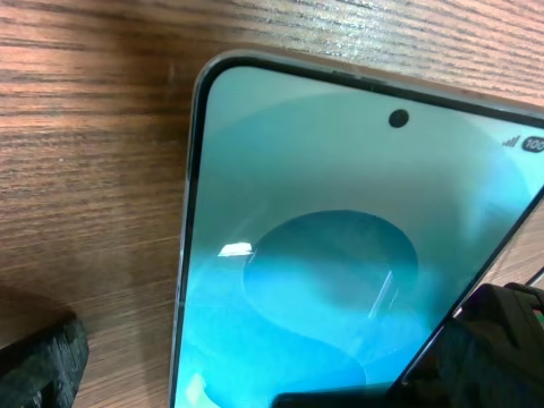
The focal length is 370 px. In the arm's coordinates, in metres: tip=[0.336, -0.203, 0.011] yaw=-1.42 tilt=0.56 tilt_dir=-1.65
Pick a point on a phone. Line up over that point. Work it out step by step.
Phone: at (372, 176)
Spot straight below the gripper: (264, 334)
Error right in the picture ≈ 0.016 m
Error up in the picture ≈ 0.048 m
Picture right, in the arm's axes = (cos(yaw), sin(yaw)) = (cos(-1.42), sin(-1.42)) = (0.150, -0.989)
Picture up, in the arm's axes = (-sin(yaw), cos(yaw)) = (0.989, 0.150)
Move = error right × picture right + error up × picture up = 0.016 × (0.150, -0.989) + 0.048 × (0.989, 0.150) = (0.050, -0.009) m
New position = tip + move = (0.336, -0.203) + (0.050, -0.009) = (0.386, -0.212) m
Length of the move = √(0.050² + (-0.009)²) = 0.051 m
Lined up already (within 0.02 m)? 0.051 ≥ 0.02, so no
